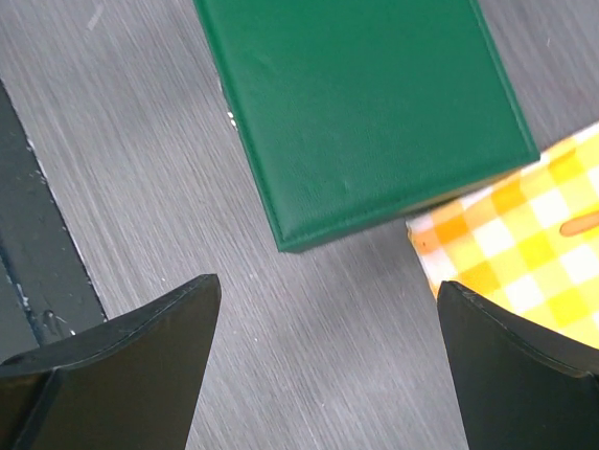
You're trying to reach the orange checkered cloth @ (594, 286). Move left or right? right
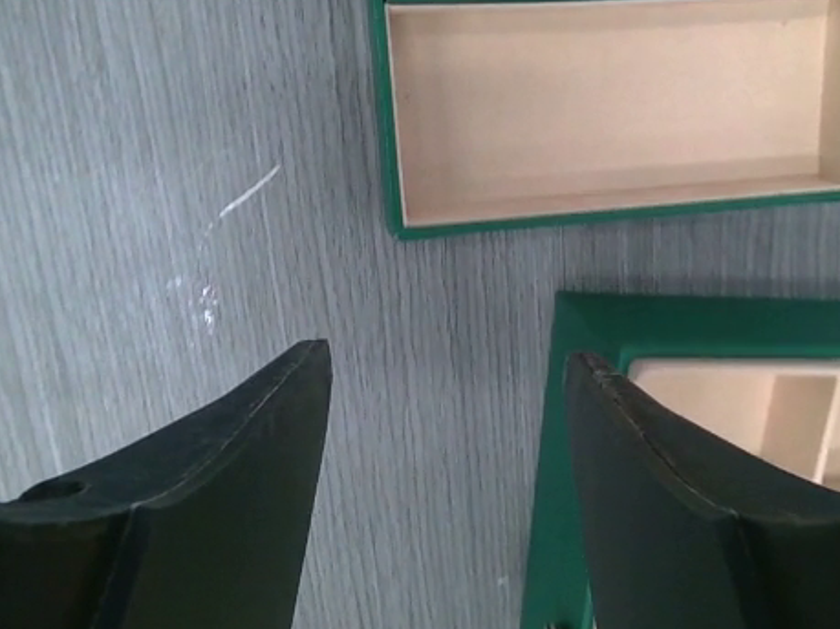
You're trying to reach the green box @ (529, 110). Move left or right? right
